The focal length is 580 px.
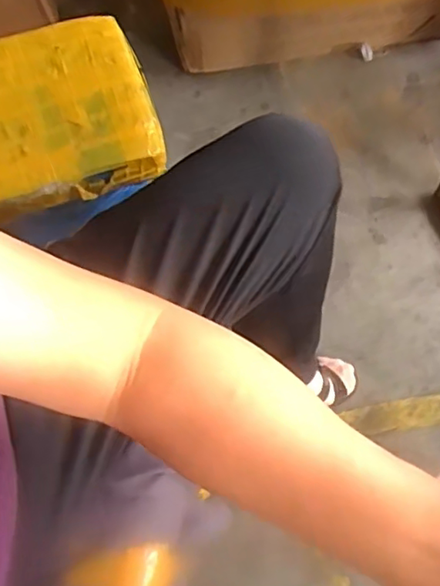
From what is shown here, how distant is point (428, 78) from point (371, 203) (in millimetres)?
299

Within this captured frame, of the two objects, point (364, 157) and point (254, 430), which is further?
point (364, 157)

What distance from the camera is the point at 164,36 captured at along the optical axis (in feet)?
3.587

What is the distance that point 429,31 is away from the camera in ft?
3.508

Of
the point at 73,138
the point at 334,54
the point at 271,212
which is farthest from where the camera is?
the point at 334,54

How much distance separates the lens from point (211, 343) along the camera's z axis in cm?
32.1

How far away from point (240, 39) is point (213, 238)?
678mm

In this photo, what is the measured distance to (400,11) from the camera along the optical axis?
0.993 m

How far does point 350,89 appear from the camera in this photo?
3.465 feet

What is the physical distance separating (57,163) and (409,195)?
620 mm

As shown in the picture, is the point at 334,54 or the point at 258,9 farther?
the point at 334,54

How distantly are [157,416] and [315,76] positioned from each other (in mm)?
906

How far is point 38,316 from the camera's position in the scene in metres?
0.280

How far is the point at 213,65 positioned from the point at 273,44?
119 mm

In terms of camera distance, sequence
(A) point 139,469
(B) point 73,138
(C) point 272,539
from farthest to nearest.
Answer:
(C) point 272,539 > (B) point 73,138 > (A) point 139,469

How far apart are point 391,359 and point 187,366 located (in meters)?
0.649

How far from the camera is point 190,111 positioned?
1.043 meters

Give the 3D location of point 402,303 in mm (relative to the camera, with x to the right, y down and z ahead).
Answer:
(303, 17, 935)

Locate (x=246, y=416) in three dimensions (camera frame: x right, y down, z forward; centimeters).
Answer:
(1.5, 6.4, 29.9)

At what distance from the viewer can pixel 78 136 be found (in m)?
0.690

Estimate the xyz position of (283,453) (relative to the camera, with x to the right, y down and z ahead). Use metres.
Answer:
(0.033, 0.083, 0.295)

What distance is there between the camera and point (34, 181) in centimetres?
66.4

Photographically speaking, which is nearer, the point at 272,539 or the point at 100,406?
the point at 100,406
